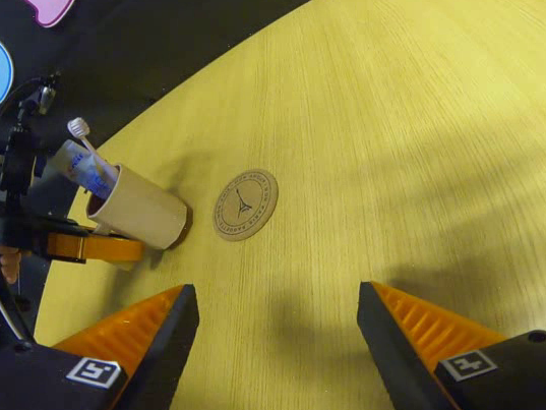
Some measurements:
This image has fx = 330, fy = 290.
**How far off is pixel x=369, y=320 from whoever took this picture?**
139 mm

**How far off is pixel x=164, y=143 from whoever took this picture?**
582 mm

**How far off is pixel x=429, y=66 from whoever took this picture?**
270 mm

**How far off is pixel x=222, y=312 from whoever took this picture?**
299 mm

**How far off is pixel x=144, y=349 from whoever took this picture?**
99 mm

